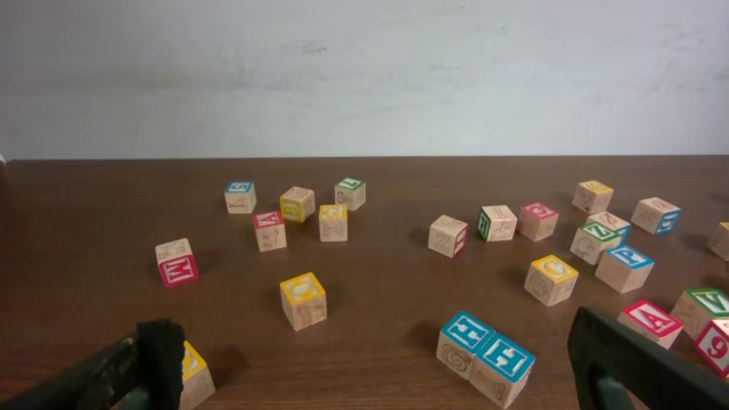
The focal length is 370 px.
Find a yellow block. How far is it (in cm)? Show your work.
Pixel: (302, 288)
Edge pixels: (286, 294), (318, 283)
Span in the image = sqrt((318 - 286)^2 + (294 - 283)^2) = 34 px
Actual span: about 2.8 cm
Depth = focal length * actual span / span in the image = 370 * 2.8 / 34 = 30.5 cm
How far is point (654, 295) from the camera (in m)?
0.351
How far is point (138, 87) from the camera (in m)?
0.561
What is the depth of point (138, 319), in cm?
32.0
